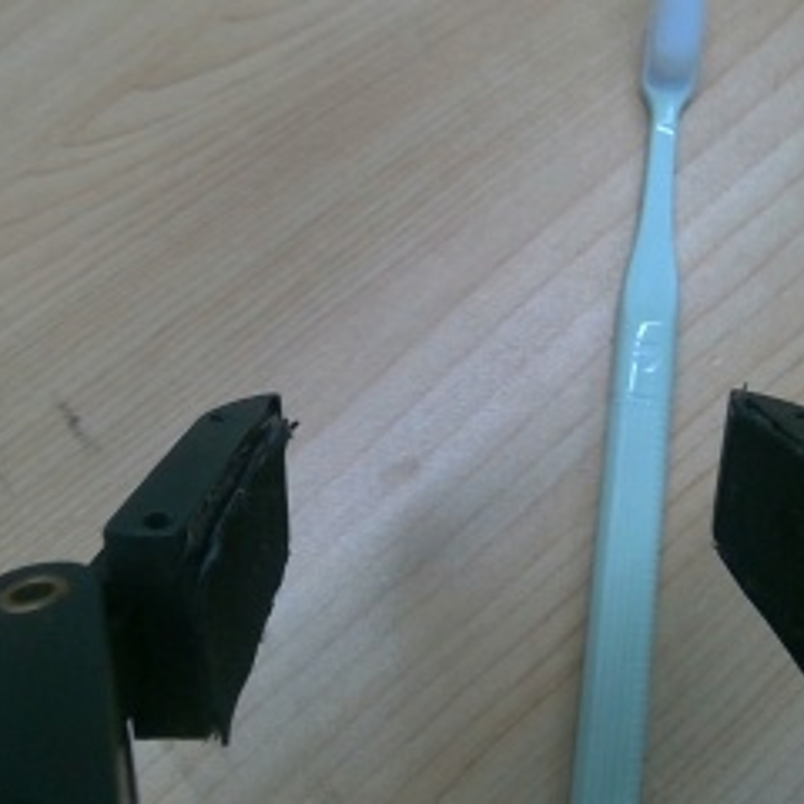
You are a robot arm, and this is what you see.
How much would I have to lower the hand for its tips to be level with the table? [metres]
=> ~0.045m
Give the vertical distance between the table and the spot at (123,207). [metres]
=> ~0.000m
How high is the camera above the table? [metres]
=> ~0.158m
